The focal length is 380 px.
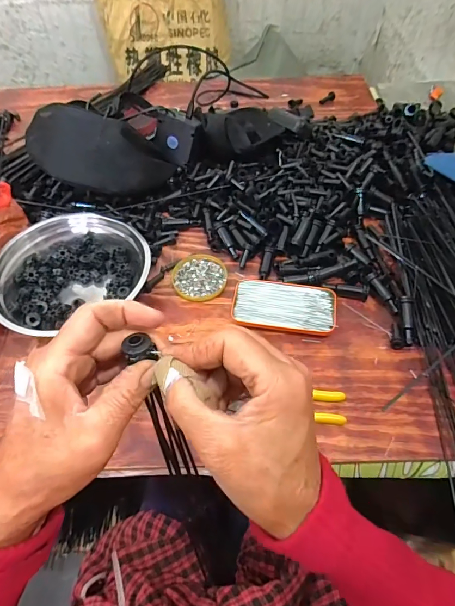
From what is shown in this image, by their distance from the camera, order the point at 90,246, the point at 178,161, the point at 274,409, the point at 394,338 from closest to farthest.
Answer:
the point at 274,409 → the point at 394,338 → the point at 90,246 → the point at 178,161

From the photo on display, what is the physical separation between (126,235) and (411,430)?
46.8 centimetres

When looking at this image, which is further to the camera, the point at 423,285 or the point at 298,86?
the point at 298,86

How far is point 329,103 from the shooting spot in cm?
89.9

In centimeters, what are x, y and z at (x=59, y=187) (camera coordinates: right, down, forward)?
(-30.5, -20.9, 69.0)

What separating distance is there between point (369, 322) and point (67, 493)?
17.96 inches

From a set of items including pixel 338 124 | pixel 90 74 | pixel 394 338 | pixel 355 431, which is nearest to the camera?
pixel 355 431

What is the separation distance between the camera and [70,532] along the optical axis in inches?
40.01

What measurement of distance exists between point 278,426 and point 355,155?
61.3 cm

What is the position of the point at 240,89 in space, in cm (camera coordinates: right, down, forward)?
(3.2, -52.7, 93.8)

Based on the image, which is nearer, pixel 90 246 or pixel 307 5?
pixel 90 246

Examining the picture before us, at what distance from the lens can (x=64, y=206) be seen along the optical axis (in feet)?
2.237

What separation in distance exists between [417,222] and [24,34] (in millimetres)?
1835

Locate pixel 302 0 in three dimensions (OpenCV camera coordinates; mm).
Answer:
(305, -1225, 1538)

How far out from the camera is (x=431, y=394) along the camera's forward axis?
0.484m

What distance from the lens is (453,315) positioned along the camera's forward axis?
52.5 centimetres

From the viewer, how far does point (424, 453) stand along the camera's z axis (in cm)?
44.6

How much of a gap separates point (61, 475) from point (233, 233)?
48.1 centimetres

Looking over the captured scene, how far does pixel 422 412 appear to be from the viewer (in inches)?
18.67

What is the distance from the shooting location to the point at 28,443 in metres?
0.207

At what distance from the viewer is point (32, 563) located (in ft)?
0.788

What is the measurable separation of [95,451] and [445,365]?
1.516ft
